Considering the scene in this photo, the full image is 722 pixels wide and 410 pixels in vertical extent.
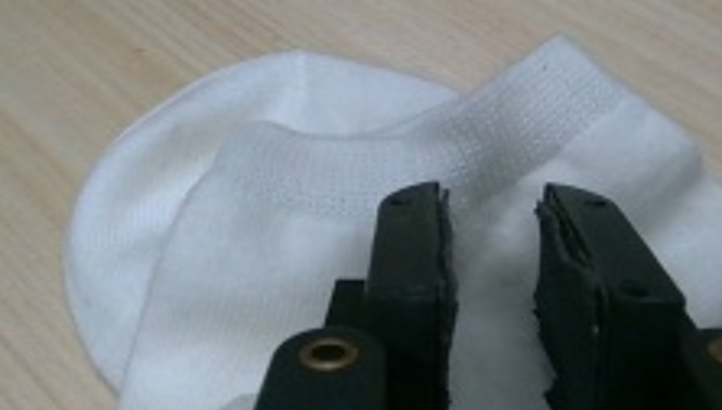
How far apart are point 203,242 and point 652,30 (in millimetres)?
96

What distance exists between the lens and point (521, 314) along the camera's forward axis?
0.091 metres

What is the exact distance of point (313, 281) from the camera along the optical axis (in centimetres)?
9.4

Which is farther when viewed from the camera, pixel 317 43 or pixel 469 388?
pixel 317 43

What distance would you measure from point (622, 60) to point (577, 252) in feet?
0.235

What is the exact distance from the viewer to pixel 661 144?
3.59 inches

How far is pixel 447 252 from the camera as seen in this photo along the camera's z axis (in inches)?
3.29

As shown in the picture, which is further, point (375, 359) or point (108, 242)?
point (108, 242)

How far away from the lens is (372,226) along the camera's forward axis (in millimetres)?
96

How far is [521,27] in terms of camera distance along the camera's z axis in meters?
0.141

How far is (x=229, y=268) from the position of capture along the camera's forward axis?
96mm

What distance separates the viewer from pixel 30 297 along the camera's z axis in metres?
0.128

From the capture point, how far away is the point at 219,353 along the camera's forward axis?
95 millimetres

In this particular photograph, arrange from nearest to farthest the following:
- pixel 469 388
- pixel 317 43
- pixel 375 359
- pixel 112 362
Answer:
pixel 375 359 → pixel 469 388 → pixel 112 362 → pixel 317 43

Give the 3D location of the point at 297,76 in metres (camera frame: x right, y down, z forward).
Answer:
(-0.011, -0.024, 0.132)

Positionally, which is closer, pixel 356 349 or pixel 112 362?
pixel 356 349

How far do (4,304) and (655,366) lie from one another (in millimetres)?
109

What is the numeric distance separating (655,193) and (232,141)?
0.205 ft

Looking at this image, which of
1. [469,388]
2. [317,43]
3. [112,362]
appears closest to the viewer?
[469,388]

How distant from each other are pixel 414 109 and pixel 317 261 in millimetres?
36

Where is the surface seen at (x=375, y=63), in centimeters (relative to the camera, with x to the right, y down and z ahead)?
(0.3, -2.8, 14.1)

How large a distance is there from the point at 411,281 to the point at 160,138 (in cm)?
6.8

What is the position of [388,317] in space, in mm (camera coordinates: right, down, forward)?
(3, 11, 69)
